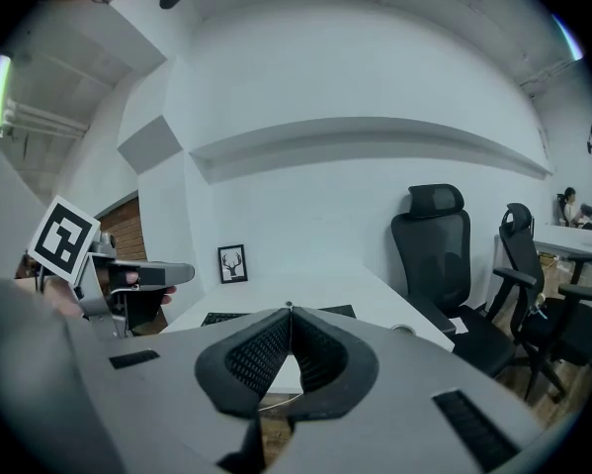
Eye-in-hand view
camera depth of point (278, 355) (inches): 3.4
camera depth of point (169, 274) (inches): 5.5
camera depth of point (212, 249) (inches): 29.9
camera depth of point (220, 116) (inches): 22.3
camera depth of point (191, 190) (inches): 24.4
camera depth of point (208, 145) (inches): 23.6
